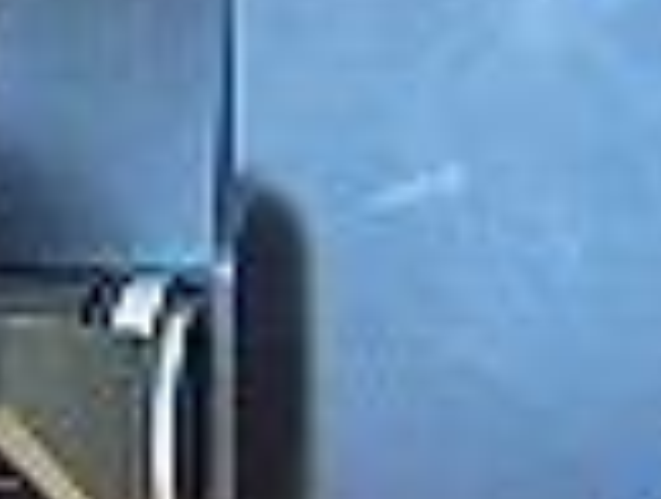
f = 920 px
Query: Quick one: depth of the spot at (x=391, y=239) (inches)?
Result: Roughly 16.7 inches from the viewpoint.
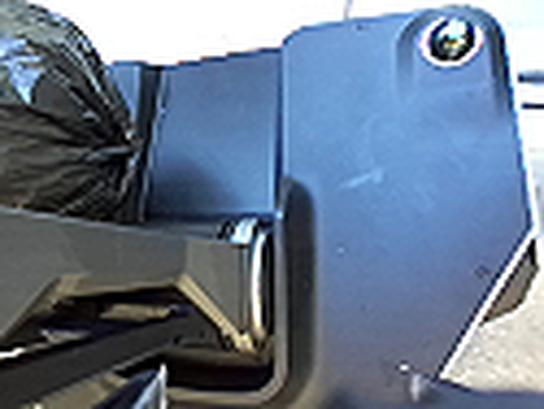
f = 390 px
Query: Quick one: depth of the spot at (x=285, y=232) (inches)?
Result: Roughly 16.4 inches from the viewpoint.
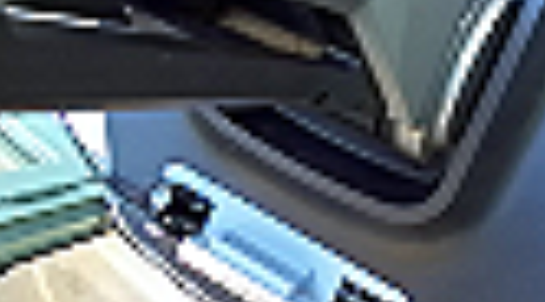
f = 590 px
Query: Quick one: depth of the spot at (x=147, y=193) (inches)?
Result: Roughly 21.8 inches from the viewpoint.
